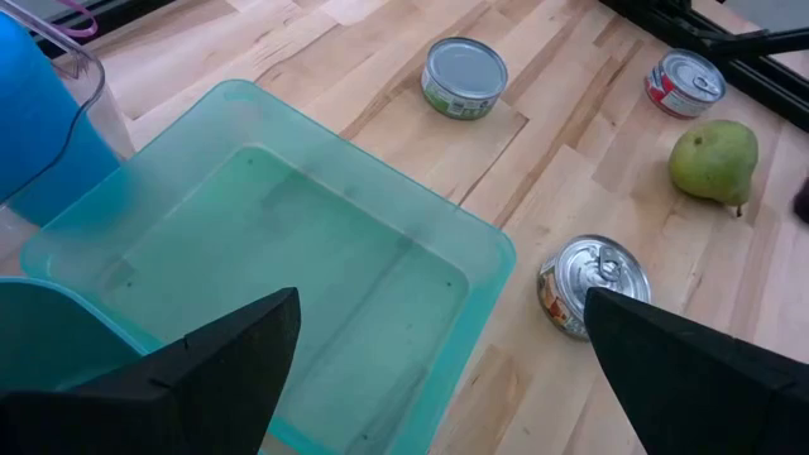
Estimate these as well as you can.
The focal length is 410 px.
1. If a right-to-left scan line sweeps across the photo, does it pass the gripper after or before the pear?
after
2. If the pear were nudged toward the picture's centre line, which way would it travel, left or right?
left
